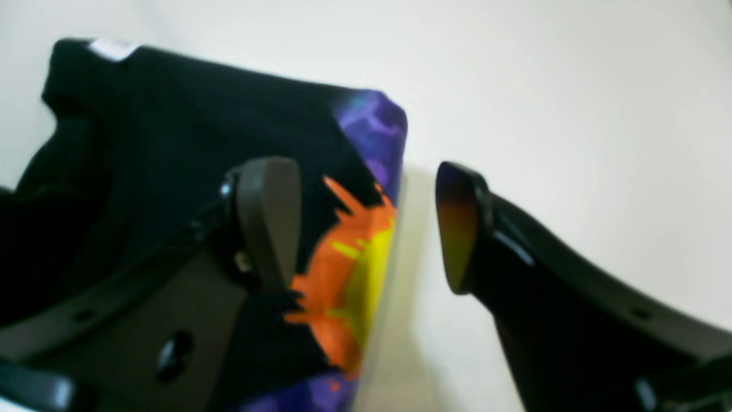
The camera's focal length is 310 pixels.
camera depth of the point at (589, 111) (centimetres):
23.6
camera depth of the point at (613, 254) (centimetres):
20.4
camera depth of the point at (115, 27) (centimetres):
25.3
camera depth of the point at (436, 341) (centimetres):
19.9
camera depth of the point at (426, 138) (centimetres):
23.7
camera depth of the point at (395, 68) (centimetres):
25.1
